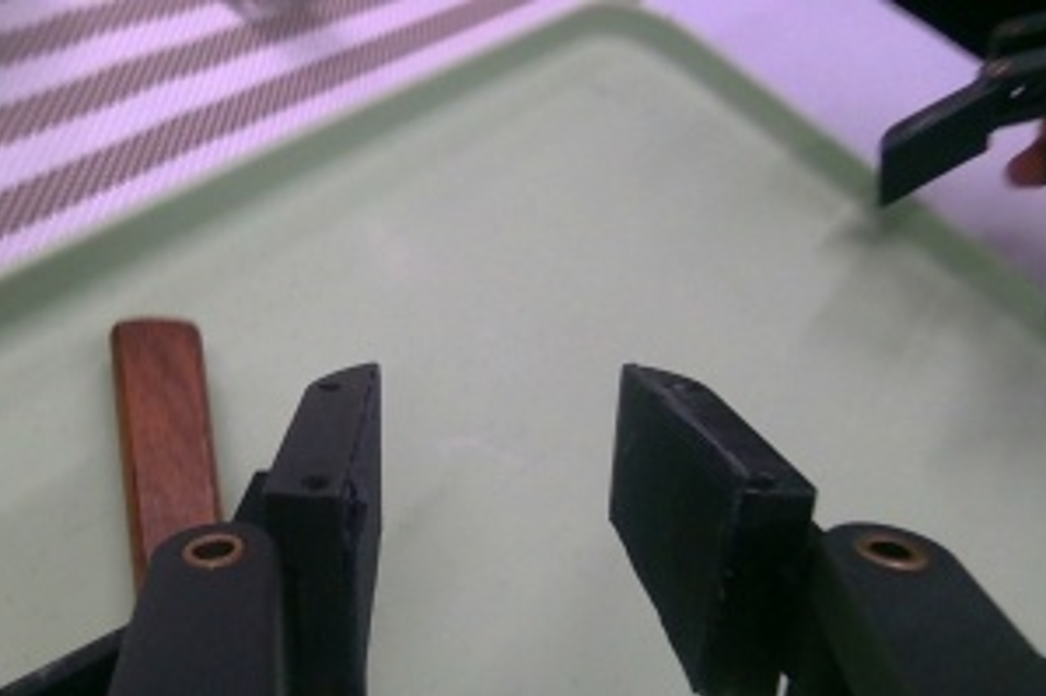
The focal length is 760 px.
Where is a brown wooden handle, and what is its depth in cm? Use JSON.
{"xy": [159, 435], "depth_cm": 13.2}
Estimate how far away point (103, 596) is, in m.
0.12
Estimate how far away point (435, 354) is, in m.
0.17
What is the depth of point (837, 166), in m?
0.27
